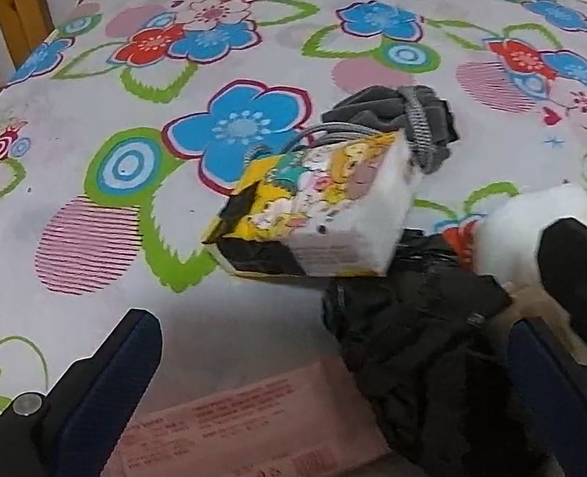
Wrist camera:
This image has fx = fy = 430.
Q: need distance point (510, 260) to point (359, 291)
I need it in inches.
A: 2.3
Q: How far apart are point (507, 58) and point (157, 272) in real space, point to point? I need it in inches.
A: 11.3
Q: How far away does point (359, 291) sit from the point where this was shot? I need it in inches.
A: 5.4
